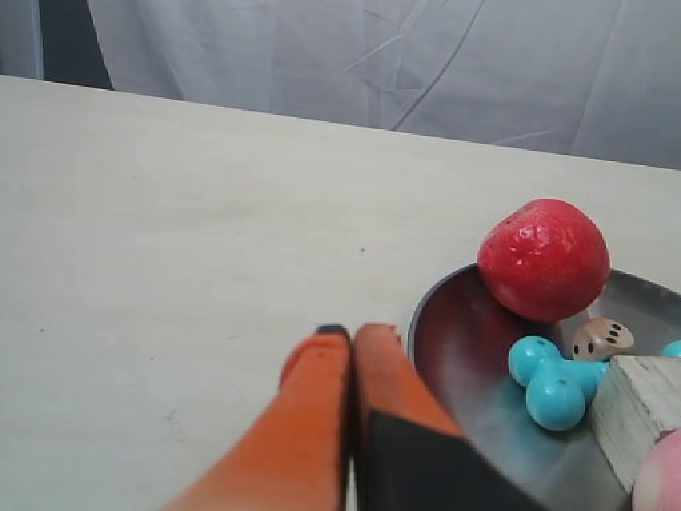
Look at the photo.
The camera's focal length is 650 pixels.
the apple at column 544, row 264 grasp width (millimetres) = 79
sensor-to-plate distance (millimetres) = 422
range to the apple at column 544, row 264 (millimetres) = 412
